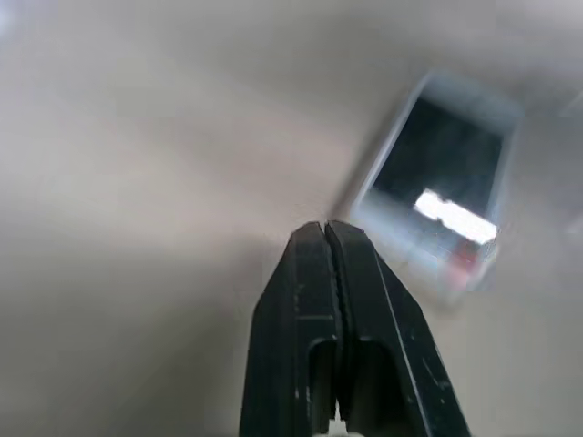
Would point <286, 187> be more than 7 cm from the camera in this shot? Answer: yep
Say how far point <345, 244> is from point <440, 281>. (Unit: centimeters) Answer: 8.5 cm
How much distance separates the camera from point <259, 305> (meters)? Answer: 0.067 m
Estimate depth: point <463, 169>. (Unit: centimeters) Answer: 17.7 cm
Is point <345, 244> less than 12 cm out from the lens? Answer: yep
